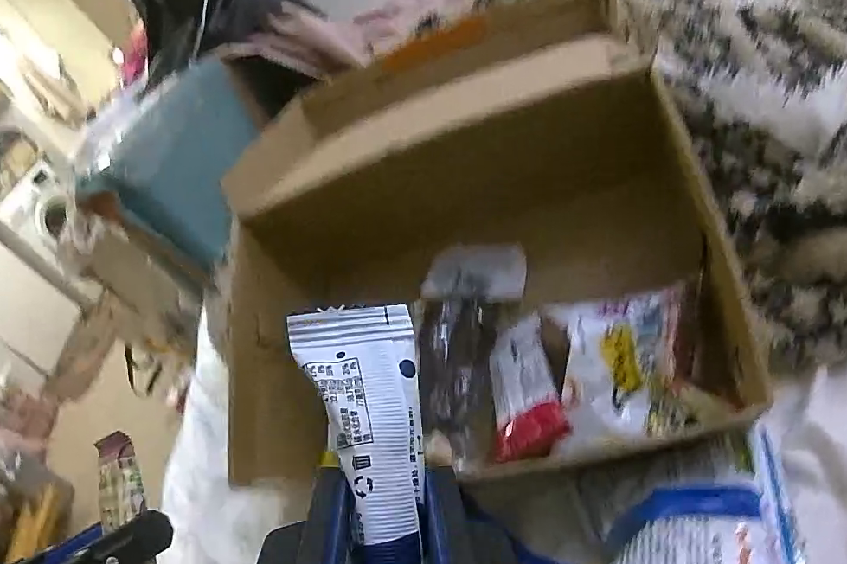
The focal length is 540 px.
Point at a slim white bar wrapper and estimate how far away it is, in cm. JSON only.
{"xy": [356, 356], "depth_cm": 11.9}
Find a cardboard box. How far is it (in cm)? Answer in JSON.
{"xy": [535, 131], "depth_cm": 27.2}
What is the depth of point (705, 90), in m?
0.27
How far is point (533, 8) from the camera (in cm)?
35.5
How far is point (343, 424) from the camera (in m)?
0.11
